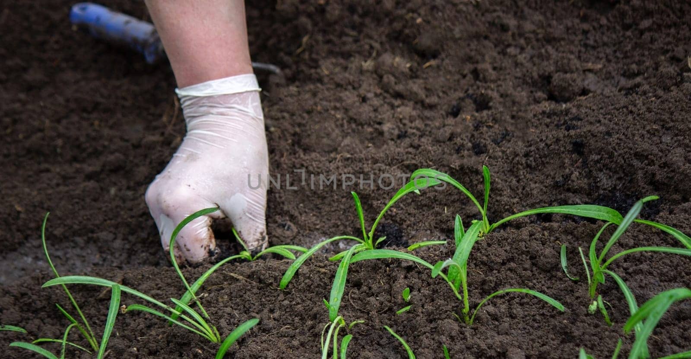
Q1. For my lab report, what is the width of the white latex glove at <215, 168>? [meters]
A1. I'd put it at 0.085 m.

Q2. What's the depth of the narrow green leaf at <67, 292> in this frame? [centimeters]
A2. Maybe 48.0 cm.

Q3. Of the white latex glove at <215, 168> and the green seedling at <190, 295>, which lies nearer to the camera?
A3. The green seedling is the nearer one.

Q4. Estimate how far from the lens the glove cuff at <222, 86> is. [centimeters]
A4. It's about 58.6 cm away.

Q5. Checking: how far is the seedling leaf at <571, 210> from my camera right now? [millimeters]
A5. I'd say 434 mm.

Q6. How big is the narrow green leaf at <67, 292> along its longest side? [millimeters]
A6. 102 mm or so.

